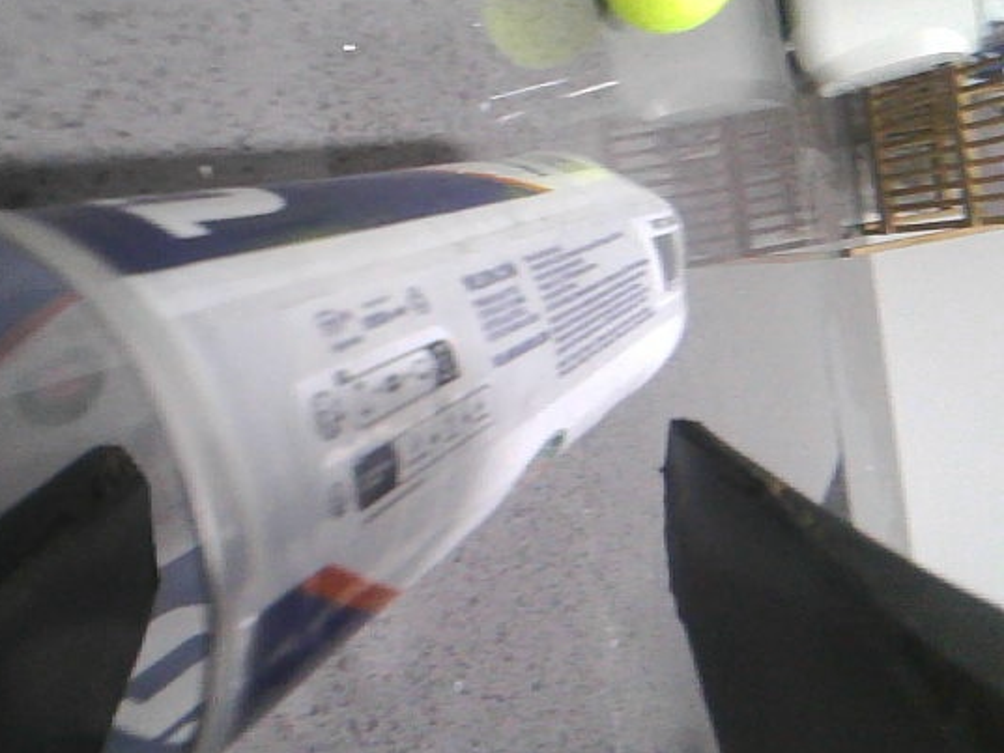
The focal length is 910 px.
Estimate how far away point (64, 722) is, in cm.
8.7
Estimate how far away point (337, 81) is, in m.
0.247
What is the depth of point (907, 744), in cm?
6.8
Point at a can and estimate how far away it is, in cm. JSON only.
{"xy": [333, 365], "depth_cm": 11.4}
